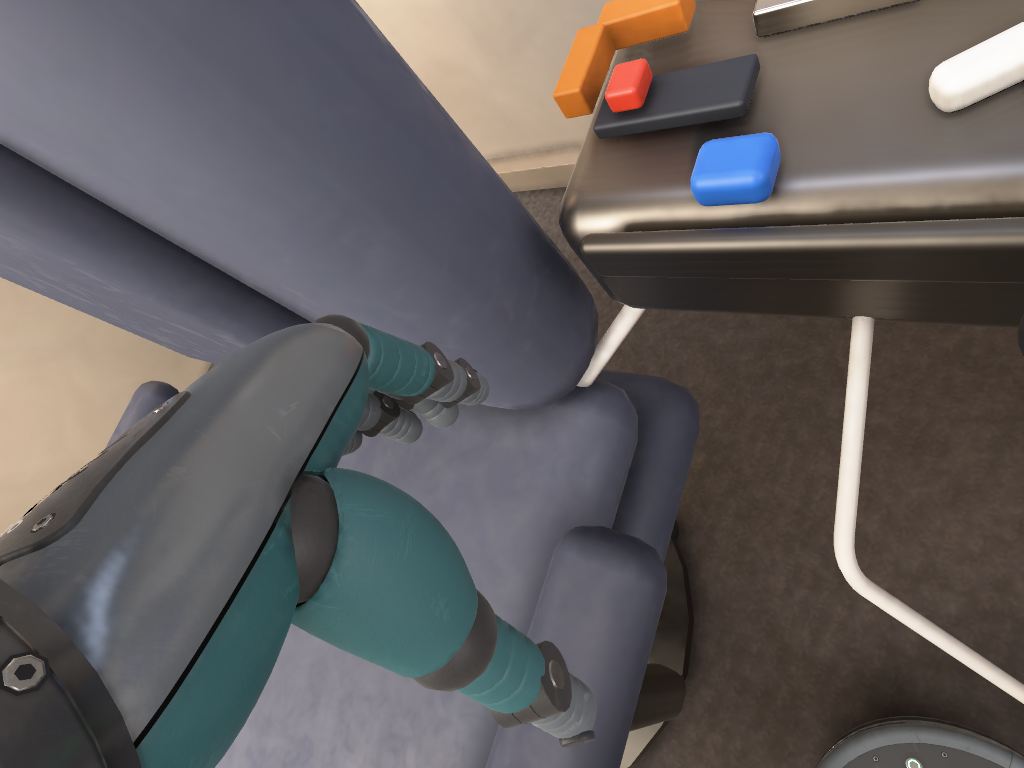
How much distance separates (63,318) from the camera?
2.59 m

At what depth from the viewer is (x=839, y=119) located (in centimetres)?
38.7

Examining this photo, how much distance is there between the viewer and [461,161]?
0.48 m

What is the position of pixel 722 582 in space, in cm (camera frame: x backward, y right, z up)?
(-131.5, 50.4, -47.5)

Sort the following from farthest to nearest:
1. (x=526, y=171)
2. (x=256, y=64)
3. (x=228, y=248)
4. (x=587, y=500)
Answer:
(x=526, y=171), (x=587, y=500), (x=228, y=248), (x=256, y=64)

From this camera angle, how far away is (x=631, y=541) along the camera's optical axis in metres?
0.53

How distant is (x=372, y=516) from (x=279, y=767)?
0.86 meters

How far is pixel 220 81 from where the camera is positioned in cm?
32.4

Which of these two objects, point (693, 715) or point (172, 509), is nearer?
point (172, 509)

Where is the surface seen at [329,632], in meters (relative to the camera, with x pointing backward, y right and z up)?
(-0.096, -0.032, -0.044)

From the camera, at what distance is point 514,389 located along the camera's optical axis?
65.1cm

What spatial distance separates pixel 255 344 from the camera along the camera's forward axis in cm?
12.0

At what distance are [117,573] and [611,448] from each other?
2.164ft

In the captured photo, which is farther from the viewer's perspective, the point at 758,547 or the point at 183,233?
the point at 758,547

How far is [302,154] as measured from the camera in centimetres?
37.0

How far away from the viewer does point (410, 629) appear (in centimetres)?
10.1

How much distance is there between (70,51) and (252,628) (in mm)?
361

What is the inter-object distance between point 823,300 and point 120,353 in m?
3.23

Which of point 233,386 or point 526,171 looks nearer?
point 233,386

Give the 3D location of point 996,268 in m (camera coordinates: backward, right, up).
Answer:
(-0.317, 0.279, 0.067)

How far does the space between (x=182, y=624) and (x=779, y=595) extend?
4.641 ft

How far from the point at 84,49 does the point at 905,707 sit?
1.49m

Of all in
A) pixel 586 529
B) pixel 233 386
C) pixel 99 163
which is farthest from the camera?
pixel 586 529
